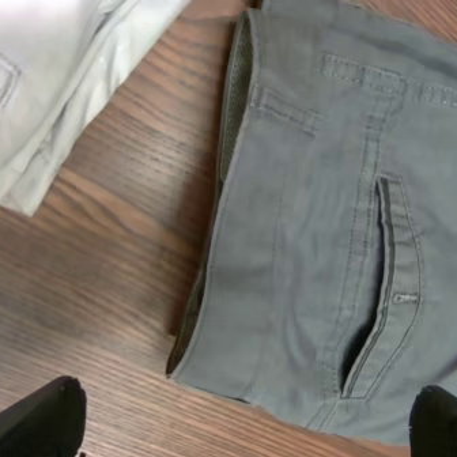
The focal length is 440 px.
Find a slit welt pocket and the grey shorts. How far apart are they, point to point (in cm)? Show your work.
Slit welt pocket: pixel (400, 298), depth ≈ 27.5 cm
Grey shorts: pixel (448, 244), depth ≈ 29.2 cm
Difference in the image plane ≈ 5.1 cm
Depth difference = 29.2 - 27.5 = 1.7 cm
Total distance = √(difference in the image plane² + depth difference²) = √(5.1² + 1.7²) = 5.4 cm
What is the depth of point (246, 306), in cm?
23.5
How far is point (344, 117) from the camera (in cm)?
25.3
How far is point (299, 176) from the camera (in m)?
0.244
